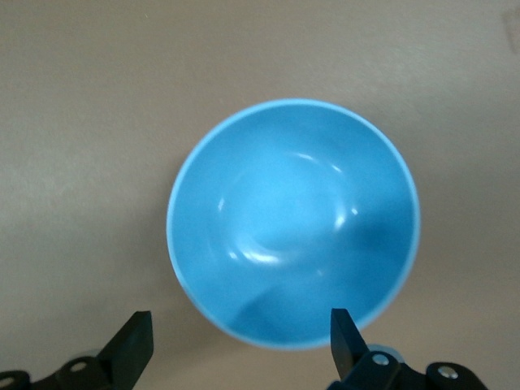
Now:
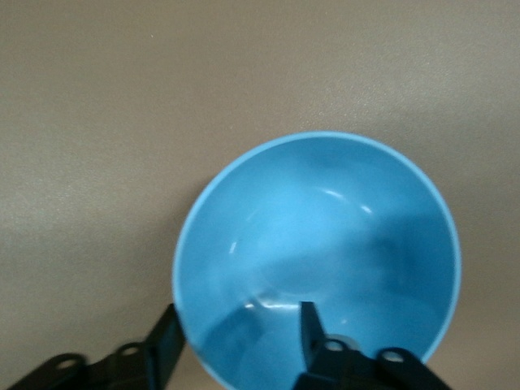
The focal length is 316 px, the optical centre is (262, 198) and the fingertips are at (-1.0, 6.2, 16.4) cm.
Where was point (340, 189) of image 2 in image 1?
[321, 157]
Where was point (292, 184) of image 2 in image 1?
[275, 149]
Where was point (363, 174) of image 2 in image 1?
[342, 144]
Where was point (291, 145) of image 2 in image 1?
[273, 111]
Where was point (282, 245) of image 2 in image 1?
[266, 207]
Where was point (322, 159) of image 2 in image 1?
[303, 127]
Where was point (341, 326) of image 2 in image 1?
[318, 277]
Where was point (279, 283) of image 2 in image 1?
[265, 242]
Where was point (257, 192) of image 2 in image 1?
[244, 156]
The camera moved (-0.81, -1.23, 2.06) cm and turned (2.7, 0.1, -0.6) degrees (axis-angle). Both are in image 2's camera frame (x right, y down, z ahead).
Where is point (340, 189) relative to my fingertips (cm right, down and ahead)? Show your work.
Same point in image 1: (321, 157)
Lens distortion: small
Corrected for the turn = (321, 157) rotated by (-2.7, -0.1, 0.6) degrees = (320, 173)
Parallax in x = 320 - 340 = -20 px
Pixels from centre = 320 - 262 = 58 px
Depth = (focal length * move right - pixels from centre * move ahead) / parallax = (316 * (-0.81) - 58 * 2.06) / (-20) = (-255.96 - 119.48) / (-20) = -375.44 / (-20) = 18.8 cm
Right of the camera = (x - centre x) * depth / focal length = (340 - 262) * 18.8 / 316 = 4.6 cm
Down from the camera = (y - centre y) * depth / focal length = (189 - 198) * 18.8 / 316 = -0.5 cm
Offset = (right, down, depth) - fingertips = (4.6, -0.5, 18.8) - (-1.0, 6.2, 16.4) = (5.6, -6.7, 2.4) cm
If I closed now, would that point be between the fingertips? no
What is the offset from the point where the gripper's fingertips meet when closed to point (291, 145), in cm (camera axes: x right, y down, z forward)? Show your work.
Same point in image 1: (273, 111)
Lens distortion: small
Corrected for the turn = (273, 111) rotated by (-2.7, -0.1, 0.6) degrees = (273, 127)
Parallax in x = 273 - 291 = -18 px
Pixels from centre = 273 - 262 = 11 px
Depth = (focal length * move right - pixels from centre * move ahead) / parallax = (316 * (-0.81) - 11 * 2.06) / (-18) = (-255.96 - 22.66) / (-18) = -278.62 / (-18) = 15.5 cm
Right of the camera = (x - centre x) * depth / focal length = (291 - 262) * 15.5 / 316 = 1.4 cm
Down from the camera = (y - centre y) * depth / focal length = (145 - 198) * 15.5 / 316 = -2.6 cm
Offset = (right, down, depth) - fingertips = (1.4, -2.6, 15.5) - (-1.0, 6.2, 16.4) = (2.4, -8.8, -0.9) cm
If I closed now, would that point be between the fingertips? no
